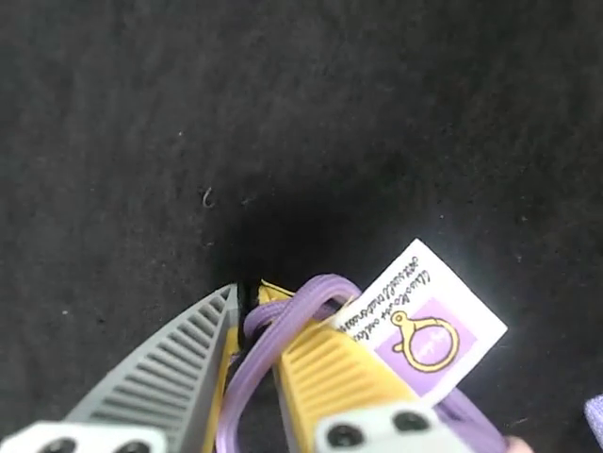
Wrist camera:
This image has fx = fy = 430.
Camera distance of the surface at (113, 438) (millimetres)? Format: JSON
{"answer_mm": 73}
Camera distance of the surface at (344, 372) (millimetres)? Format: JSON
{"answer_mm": 96}
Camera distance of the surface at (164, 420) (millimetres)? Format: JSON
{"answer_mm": 81}
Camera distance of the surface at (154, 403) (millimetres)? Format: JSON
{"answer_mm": 85}
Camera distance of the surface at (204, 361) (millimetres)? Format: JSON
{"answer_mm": 98}
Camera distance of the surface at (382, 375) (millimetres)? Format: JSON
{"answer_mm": 93}
